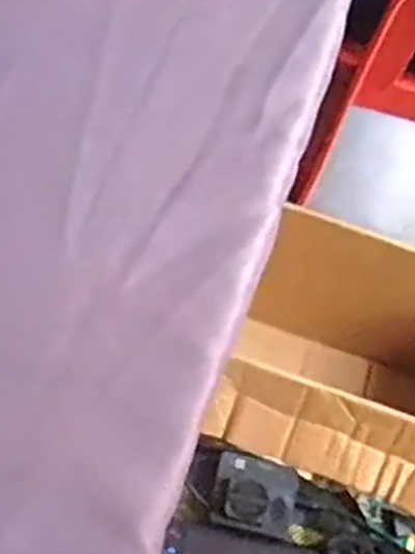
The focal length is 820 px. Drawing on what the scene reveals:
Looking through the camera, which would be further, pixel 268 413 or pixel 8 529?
pixel 268 413

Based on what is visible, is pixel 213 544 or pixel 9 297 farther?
pixel 213 544

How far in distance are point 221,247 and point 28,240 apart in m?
0.11

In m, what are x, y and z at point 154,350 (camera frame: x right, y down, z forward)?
(-0.028, 0.039, 0.435)

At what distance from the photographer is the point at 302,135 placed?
0.55 metres

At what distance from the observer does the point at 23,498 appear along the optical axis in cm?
37.9

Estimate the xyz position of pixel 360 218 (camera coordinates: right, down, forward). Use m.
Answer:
(0.228, -0.087, 1.266)

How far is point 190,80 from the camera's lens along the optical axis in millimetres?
547

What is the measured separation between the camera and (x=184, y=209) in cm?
49.1

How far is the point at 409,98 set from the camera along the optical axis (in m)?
0.91

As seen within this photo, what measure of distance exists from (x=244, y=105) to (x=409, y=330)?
1.683ft

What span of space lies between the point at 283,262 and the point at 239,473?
11.06 inches

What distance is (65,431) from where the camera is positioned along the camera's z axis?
402 millimetres

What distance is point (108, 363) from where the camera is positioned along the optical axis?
0.43 metres

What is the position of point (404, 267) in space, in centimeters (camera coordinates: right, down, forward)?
(21.7, -1.0, 94.0)

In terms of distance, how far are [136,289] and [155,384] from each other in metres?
0.06

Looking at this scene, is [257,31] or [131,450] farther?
[257,31]

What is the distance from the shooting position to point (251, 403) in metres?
0.81

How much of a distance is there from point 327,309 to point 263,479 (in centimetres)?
26.4

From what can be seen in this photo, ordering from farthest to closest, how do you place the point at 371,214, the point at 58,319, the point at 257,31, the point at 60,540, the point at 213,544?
the point at 371,214
the point at 213,544
the point at 257,31
the point at 58,319
the point at 60,540

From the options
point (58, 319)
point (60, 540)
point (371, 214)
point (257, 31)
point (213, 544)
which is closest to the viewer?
point (60, 540)

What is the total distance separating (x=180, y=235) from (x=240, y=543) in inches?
16.16

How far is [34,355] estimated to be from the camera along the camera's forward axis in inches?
16.63
